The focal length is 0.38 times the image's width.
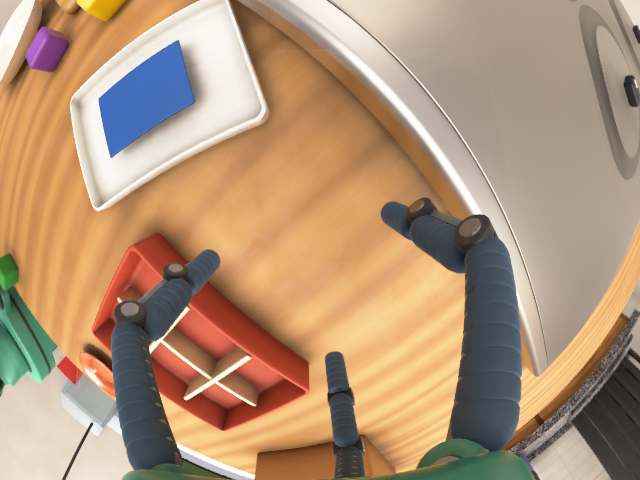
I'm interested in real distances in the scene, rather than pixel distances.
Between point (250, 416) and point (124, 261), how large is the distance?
8.93 inches

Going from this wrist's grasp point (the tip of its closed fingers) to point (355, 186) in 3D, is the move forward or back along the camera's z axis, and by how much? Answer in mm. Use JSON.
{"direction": "forward", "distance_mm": 34}

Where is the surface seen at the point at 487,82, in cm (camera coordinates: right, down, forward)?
(13.0, -12.3, 12.9)

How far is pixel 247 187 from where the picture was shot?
0.638ft

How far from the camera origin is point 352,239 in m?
0.213

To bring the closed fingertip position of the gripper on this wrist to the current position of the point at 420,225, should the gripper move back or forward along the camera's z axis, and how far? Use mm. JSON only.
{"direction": "back", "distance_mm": 66}

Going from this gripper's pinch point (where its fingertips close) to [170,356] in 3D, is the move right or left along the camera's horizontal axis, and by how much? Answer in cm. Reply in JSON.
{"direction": "left", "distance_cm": 18.5}

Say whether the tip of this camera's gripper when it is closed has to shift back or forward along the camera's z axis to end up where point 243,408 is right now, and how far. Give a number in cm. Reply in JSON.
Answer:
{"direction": "forward", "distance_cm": 9.4}

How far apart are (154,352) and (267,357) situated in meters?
0.176

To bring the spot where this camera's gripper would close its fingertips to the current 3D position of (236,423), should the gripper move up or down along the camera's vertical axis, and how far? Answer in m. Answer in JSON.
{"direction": "down", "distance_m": 0.206}

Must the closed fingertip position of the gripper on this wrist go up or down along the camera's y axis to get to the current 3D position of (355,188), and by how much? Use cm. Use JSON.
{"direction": "up", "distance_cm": 7.4}

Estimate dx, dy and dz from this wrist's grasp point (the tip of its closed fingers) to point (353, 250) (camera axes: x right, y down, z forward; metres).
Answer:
(0.036, -0.021, 0.052)

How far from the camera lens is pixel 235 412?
26.1cm

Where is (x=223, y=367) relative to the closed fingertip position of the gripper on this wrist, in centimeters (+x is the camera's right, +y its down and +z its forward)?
(-9.7, 10.4, 5.5)

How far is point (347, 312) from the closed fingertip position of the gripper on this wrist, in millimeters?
90

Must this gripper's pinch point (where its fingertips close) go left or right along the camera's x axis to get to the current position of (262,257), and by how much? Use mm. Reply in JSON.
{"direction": "left", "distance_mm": 46}

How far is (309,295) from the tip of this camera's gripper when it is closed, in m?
0.068

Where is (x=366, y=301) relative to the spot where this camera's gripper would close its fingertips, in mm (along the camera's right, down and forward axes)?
(52, 30, 69)

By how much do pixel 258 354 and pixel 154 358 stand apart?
179mm

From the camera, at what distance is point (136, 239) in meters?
0.202
